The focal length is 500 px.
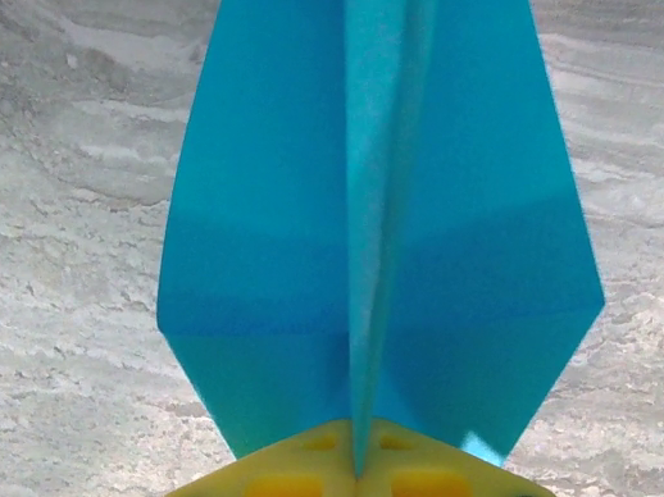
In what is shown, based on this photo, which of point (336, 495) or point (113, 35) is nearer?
point (336, 495)

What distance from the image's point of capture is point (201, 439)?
148 millimetres

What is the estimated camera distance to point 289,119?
0.338 feet

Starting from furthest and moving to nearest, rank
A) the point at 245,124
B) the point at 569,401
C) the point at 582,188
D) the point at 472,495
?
the point at 569,401 > the point at 582,188 > the point at 245,124 > the point at 472,495

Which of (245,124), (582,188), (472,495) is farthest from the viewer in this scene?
(582,188)

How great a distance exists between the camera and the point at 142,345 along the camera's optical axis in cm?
13.7

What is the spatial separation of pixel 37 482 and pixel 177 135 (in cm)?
11.5

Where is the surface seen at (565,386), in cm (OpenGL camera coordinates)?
(6.8, -4.0, -14.3)

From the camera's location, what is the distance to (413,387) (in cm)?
10.0

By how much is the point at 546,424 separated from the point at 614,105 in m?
0.092

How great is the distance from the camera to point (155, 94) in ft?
0.383

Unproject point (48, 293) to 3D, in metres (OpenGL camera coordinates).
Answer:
(-0.074, -0.012, -0.132)

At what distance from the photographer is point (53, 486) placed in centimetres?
15.2

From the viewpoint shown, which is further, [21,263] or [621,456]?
[621,456]

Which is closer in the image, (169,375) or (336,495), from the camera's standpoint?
(336,495)

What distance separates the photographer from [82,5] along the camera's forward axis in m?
0.111

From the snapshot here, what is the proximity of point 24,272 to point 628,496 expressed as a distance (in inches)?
7.56

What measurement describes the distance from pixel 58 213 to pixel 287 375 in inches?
2.79

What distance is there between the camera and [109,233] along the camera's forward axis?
127mm

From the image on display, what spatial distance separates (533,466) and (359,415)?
0.342 feet

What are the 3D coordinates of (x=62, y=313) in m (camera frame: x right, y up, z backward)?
(-0.071, -0.017, -0.134)

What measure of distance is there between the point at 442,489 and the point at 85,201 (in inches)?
4.11

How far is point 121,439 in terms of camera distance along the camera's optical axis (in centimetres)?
14.7
